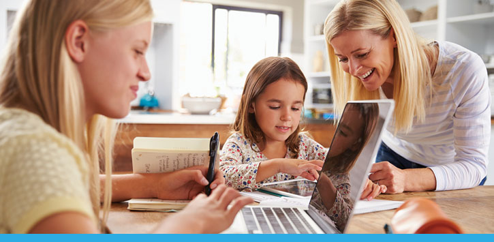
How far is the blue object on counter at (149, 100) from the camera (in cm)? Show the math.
Opposite edges: (139, 102), (159, 103)
Physical size ≈ 21.9 cm
Size in the image = √((159 - 139)² + (103 - 102)²) = 20 px
Focal length ≈ 400 px
Distance = focal length · physical size / size in the image = 400 · 21.9 / 20 = 438.0 cm
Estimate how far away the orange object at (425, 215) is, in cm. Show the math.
Opposite edges: (387, 232), (463, 232)
Physical size ≈ 12.1 cm
Size in the image = 463 - 387 = 76 px
Distance = focal length · physical size / size in the image = 400 · 12.1 / 76 = 63.7 cm
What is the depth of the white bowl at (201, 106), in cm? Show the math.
Opposite edges: (181, 102), (221, 103)
Physical size ≈ 31.4 cm
Size in the image = √((221 - 181)² + (103 - 102)²) = 40 px
Distance = focal length · physical size / size in the image = 400 · 31.4 / 40 = 314.0 cm
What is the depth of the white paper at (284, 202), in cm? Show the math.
Opposite edges: (261, 200), (309, 203)
Physical size ≈ 11.9 cm
Size in the image = √((309 - 261)² + (203 - 200)²) = 48 px
Distance = focal length · physical size / size in the image = 400 · 11.9 / 48 = 99.2 cm
